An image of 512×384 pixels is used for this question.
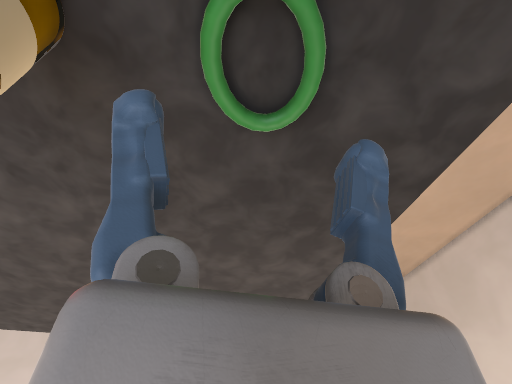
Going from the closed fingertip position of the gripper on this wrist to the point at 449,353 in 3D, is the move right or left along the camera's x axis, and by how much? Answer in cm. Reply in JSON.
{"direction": "right", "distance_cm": 3.3}

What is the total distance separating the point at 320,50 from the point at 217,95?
0.086 m

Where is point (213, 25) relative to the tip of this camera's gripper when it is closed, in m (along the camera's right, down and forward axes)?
(-0.029, -0.091, 0.081)

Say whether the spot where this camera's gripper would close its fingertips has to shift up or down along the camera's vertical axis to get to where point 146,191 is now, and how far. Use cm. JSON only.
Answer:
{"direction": "down", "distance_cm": 2.2}

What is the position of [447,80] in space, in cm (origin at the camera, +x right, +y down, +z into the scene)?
(16.2, -9.4, 25.0)

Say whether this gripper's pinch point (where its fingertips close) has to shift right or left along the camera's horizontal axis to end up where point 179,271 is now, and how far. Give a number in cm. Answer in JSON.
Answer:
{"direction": "left", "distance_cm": 1.7}

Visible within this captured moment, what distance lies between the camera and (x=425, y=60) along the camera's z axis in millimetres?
237

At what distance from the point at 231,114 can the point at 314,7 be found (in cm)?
10.0

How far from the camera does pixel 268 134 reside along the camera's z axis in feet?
0.949

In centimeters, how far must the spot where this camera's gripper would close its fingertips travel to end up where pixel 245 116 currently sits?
14.4

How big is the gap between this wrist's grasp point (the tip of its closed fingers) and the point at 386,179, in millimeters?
52

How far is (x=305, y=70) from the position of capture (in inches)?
9.08

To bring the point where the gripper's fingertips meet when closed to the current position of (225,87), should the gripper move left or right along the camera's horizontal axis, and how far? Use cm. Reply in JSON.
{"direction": "left", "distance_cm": 2.5}

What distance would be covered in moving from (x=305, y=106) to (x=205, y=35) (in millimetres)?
96

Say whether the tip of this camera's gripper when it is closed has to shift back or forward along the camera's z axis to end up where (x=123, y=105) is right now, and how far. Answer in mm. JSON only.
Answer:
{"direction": "back", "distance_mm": 25}

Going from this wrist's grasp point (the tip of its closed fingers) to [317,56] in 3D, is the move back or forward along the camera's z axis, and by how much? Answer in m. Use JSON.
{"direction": "forward", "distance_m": 0.097}

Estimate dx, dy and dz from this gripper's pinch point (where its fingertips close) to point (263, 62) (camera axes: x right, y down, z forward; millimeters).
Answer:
(6, -82, 117)

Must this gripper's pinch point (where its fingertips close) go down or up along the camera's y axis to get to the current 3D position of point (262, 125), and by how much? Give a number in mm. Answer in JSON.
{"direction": "up", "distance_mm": 37}

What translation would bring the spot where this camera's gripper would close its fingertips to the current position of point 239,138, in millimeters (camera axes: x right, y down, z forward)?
(-17, -31, 171)

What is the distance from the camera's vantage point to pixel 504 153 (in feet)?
4.167
